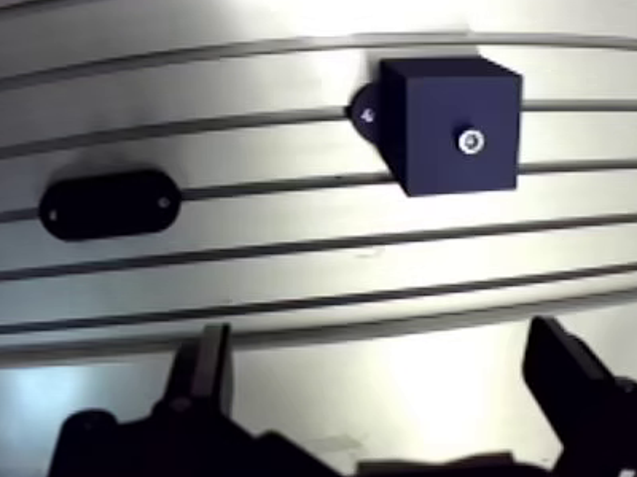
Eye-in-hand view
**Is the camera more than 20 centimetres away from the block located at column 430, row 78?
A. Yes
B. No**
A

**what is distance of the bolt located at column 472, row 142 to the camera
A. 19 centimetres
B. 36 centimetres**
B

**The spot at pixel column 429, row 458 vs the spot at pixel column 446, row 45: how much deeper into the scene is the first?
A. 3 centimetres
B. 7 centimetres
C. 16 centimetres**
C

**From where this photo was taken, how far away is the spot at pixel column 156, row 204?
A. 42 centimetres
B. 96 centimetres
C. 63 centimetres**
A

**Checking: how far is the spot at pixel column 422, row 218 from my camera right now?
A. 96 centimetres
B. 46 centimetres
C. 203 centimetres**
B

